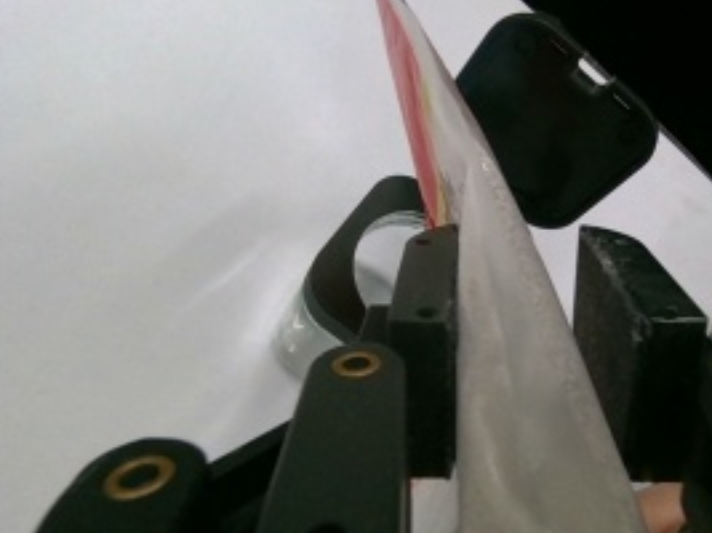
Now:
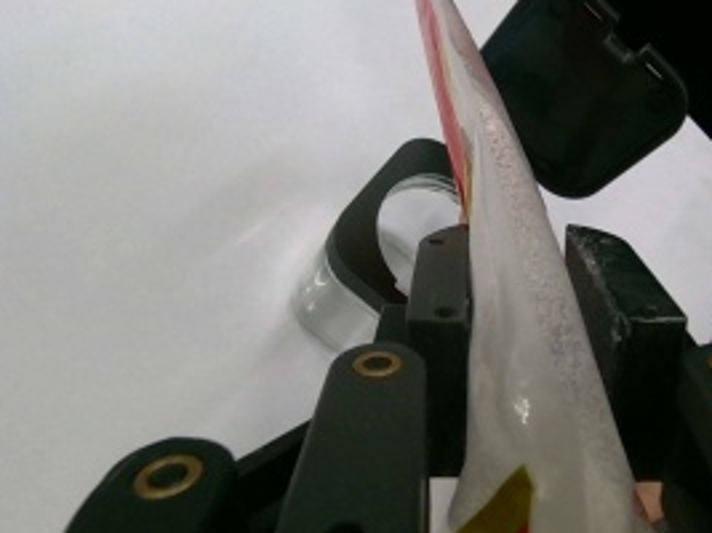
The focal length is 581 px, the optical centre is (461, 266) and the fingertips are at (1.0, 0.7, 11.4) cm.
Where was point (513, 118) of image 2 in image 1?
[488, 139]
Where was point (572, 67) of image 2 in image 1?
[539, 101]
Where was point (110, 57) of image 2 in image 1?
[85, 103]
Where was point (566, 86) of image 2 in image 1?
[535, 119]
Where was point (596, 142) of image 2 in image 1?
[569, 173]
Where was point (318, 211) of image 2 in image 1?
[297, 253]
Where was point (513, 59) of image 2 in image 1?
[483, 93]
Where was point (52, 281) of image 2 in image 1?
[28, 332]
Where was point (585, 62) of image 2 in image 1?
[552, 96]
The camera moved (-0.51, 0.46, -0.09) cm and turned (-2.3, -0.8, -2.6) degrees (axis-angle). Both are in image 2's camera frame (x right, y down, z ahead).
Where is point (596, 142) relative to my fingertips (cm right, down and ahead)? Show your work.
In image 1: (569, 173)
Lens distortion: small
Without the rotation = (569, 173) rotated by (2.3, 0.8, 2.6) degrees = (583, 154)
Shift in x = 583 - 596 = -13 px
Pixels from centre = 583 - 461 = 122 px
Depth = (focal length · move right - pixels from centre · move ahead) / shift = (581 · (-0.51) - 122 · (-0.09)) / (-13) = (-296.31 - (-10.98)) / (-13) = -285.33 / (-13) = 21.9 cm
Right of the camera = (x - centre x) · depth / focal length = (596 - 461) · 21.9 / 581 = 5.1 cm
Down from the camera = (y - centre y) · depth / focal length = (142 - 266) · 21.9 / 581 = -4.7 cm
From the fingertips = (right, down, depth) - fingertips = (5.1, -4.7, 21.9) - (1.0, 0.7, 11.4) = (4.1, -5.4, 10.5) cm
Between the fingers? no
